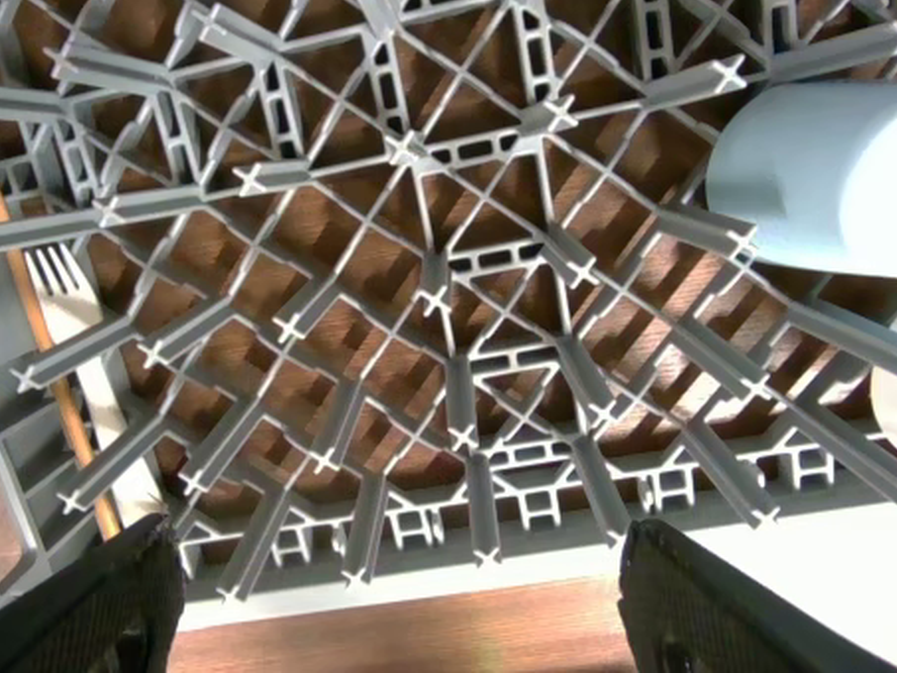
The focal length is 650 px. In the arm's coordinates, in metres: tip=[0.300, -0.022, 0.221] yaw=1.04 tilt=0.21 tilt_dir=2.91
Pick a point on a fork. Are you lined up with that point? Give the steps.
Fork: at (62, 286)
Going straight down, the gripper lands at: (433, 282)
Gap right in the image ~ -0.178 m
Gap up in the image ~ -0.001 m
Image right, in the arm's axes = (cos(yaw), sin(yaw)) = (cos(1.04), sin(1.04)) = (0.506, 0.862)
Image up, in the arm's axes = (-sin(yaw), cos(yaw)) = (-0.862, 0.506)
Move = gap right * image right + gap up * image up = -0.178 * (0.506, 0.862) + (-0.001) * (-0.862, 0.506) = (-0.089, -0.154) m
Target = tip + move = (0.300, -0.022) + (-0.089, -0.154) = (0.211, -0.176) m
Distance to move = sqrt((-0.089)**2 + (-0.154)**2) = 0.178 m
Lined up (within 0.02 m)? 0.178 >= 0.02, so no
